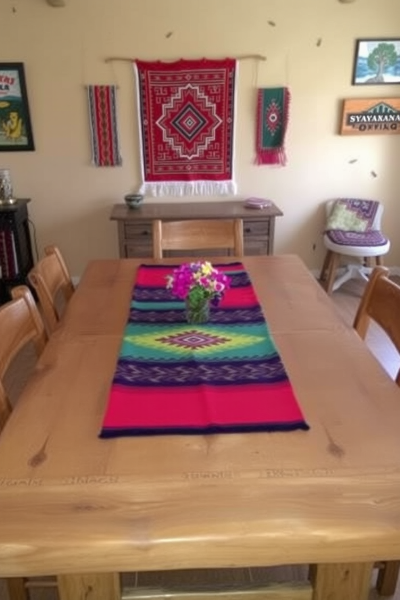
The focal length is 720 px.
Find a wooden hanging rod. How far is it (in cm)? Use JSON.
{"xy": [173, 60], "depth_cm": 446.2}
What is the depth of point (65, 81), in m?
4.469
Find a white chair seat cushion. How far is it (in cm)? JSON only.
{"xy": [356, 243], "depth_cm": 446.9}
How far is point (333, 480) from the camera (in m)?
2.226
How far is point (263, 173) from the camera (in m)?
4.730
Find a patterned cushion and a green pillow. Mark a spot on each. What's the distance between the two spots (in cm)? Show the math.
Patterned cushion: at (357, 238), depth ≈ 452.0 cm
Green pillow: at (345, 219), depth ≈ 472.2 cm
Difference across the image ≈ 14.7 cm
Depth difference = 472.2 - 452.0 = 20.2 cm
Distance = √(difference across the image² + depth difference²) = √(14.7² + 20.2²) = 25.0 cm
